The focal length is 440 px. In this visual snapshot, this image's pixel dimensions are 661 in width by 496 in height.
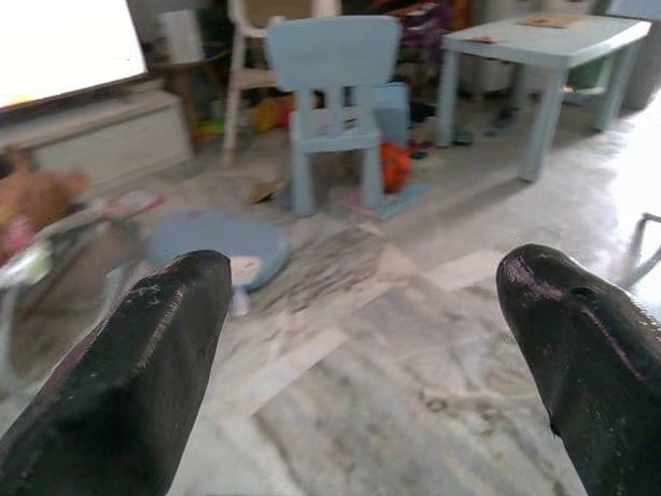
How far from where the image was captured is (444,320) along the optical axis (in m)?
1.14

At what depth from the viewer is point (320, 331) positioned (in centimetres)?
112.9

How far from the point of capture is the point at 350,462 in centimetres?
86.8

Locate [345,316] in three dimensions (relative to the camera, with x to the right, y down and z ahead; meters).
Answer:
(0.038, 0.182, 1.166)

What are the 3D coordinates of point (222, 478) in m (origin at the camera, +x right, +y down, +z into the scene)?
(-0.210, 0.449, 0.857)

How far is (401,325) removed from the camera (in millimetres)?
1133

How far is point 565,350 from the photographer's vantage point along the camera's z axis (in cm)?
7.4

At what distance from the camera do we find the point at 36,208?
1.05 meters

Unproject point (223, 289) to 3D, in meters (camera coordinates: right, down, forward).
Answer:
(-0.024, 0.010, 0.101)

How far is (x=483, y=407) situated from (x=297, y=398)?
406 mm

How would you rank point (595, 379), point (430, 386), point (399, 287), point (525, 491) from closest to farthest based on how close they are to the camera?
1. point (595, 379)
2. point (525, 491)
3. point (430, 386)
4. point (399, 287)

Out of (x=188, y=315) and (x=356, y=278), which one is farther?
(x=356, y=278)

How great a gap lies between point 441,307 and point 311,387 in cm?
41.7

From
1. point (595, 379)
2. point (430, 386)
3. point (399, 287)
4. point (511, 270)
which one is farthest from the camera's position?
point (399, 287)

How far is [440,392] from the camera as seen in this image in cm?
97.4

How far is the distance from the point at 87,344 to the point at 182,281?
19mm

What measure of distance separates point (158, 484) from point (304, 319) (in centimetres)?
110.8

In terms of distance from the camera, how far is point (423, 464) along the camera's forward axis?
85.5 cm

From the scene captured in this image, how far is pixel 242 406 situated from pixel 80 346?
3.224 feet

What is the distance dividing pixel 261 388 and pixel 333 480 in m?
0.26

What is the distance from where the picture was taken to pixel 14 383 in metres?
1.05

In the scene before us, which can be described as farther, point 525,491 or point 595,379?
point 525,491

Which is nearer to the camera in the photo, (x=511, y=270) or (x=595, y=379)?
(x=595, y=379)
